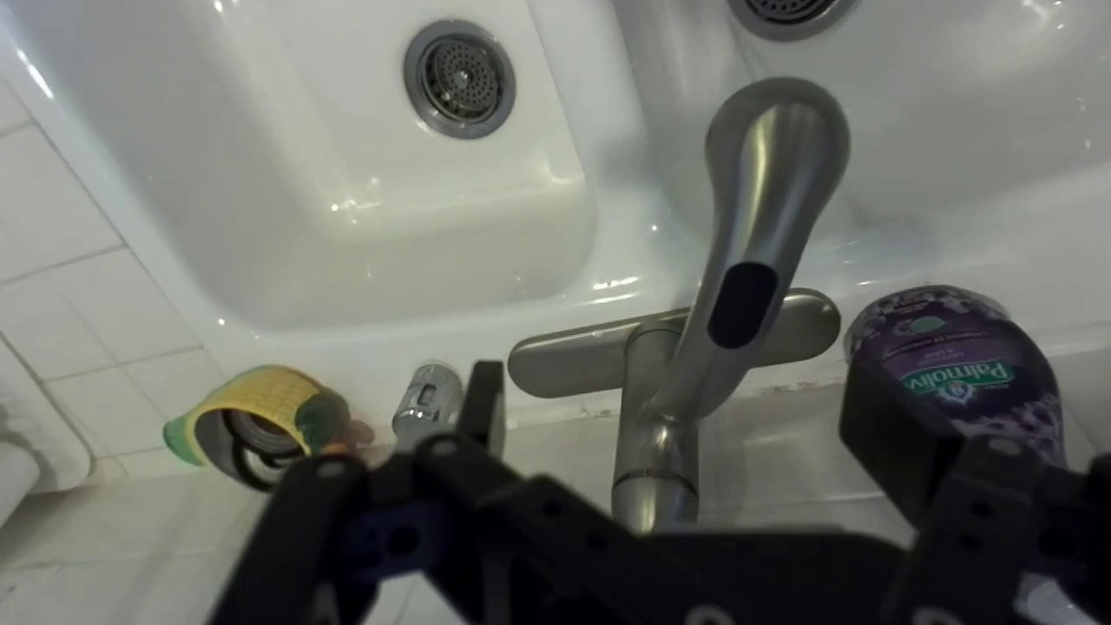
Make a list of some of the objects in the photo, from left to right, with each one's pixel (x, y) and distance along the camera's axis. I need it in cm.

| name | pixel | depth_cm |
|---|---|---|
| white double sink | [272, 166] | 68.6 |
| brushed metal faucet | [430, 404] | 52.0 |
| metal sink drain | [458, 79] | 64.1 |
| brushed metal faucet | [778, 149] | 22.8 |
| purple dish soap bottle | [958, 351] | 37.6 |

